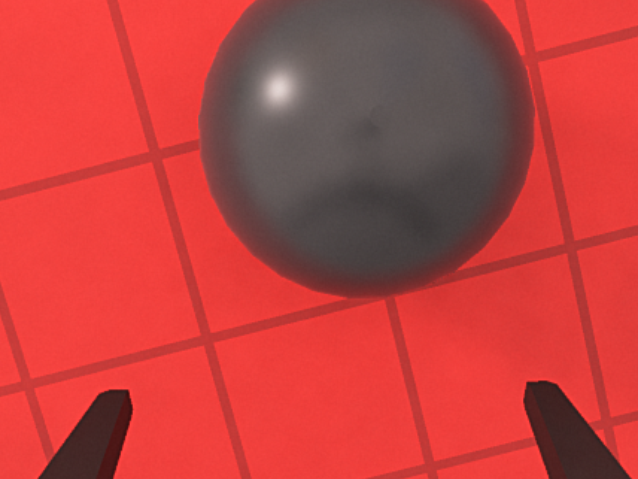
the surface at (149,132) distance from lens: 6.8 inches
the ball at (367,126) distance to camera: 4.3 inches
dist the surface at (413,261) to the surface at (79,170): 3.8 inches
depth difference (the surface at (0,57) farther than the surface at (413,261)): 2.0 inches
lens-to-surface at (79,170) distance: 6.9 inches
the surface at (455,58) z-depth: 4.4 inches
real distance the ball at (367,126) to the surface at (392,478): 4.3 inches
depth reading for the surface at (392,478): 7.1 inches
